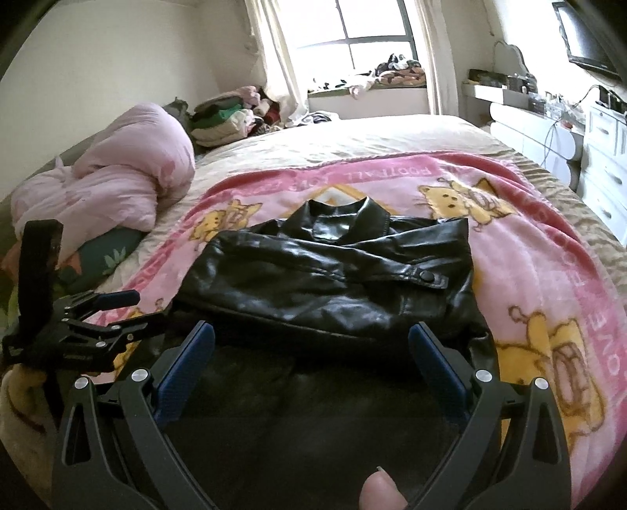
<question>Does the surface at (493, 124) or the surface at (513, 251) sit farther from the camera?</question>
<answer>Looks like the surface at (493, 124).</answer>
<question>What distance separates the surface at (260, 413) from the camera?</question>
<answer>That's 193mm.</answer>
<question>How far off is the surface at (469, 352) from whoever took this picture?</question>
<answer>I'd estimate 185mm.</answer>
<question>Range to the surface at (316, 404)?</question>
<answer>Estimated at 194mm.</answer>
